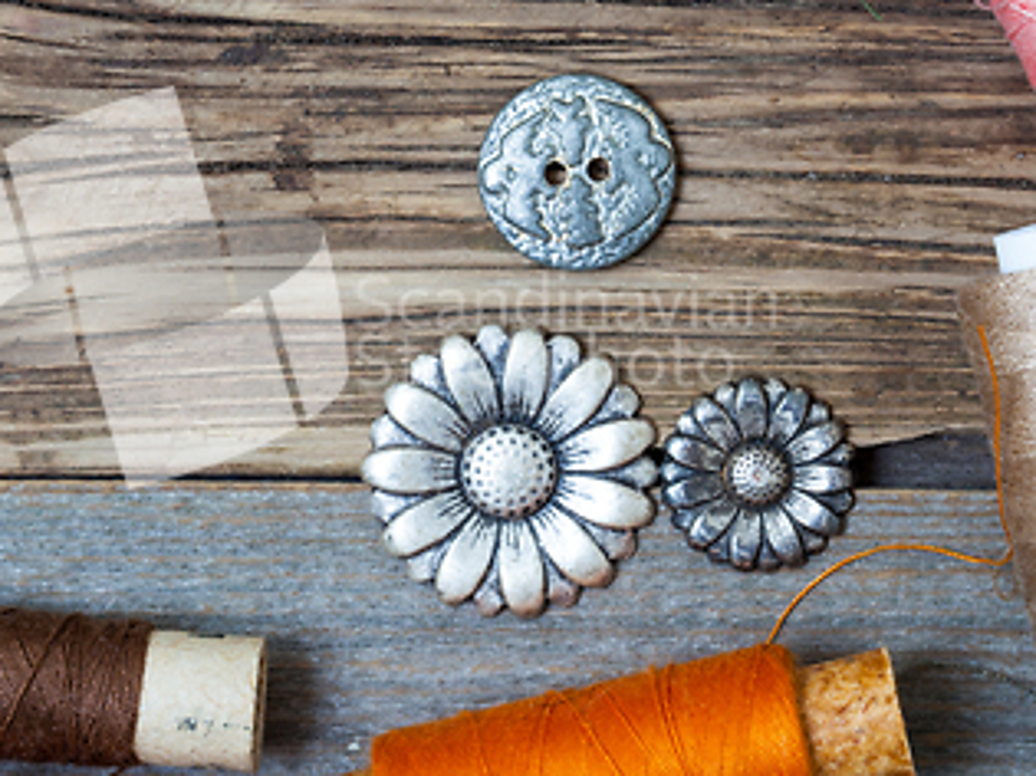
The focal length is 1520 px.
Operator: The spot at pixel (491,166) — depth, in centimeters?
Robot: 16.7 cm
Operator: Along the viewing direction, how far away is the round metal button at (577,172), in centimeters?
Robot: 16.6 cm
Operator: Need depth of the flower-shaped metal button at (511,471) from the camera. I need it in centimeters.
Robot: 16.5 cm
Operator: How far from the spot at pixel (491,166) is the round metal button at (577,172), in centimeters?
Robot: 0.9 cm
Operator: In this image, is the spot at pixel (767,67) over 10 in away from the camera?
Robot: No
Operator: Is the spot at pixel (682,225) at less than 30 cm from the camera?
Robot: Yes
